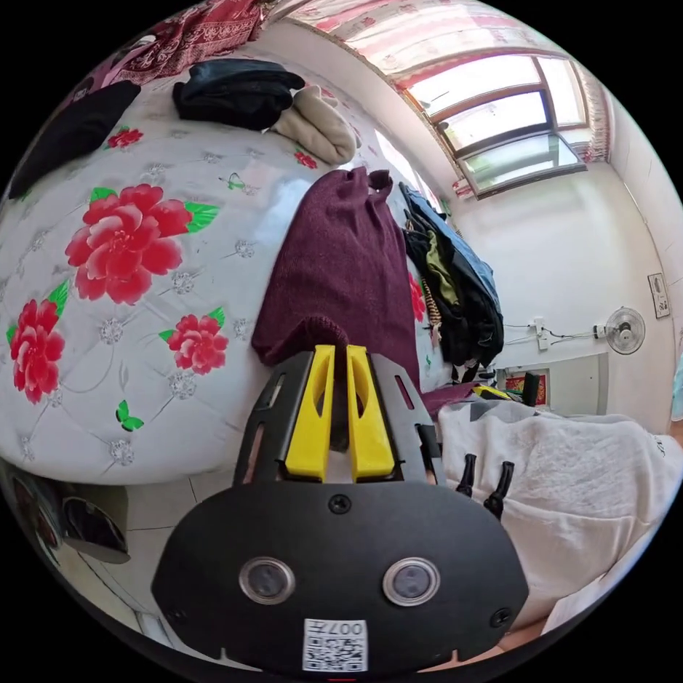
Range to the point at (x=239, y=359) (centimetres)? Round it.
24cm

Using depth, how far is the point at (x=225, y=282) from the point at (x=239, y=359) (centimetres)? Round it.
10cm

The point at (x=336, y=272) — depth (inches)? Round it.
14in

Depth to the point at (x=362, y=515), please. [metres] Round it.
0.04m

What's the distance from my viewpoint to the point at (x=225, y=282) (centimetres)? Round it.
24cm

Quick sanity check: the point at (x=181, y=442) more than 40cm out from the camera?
Nope

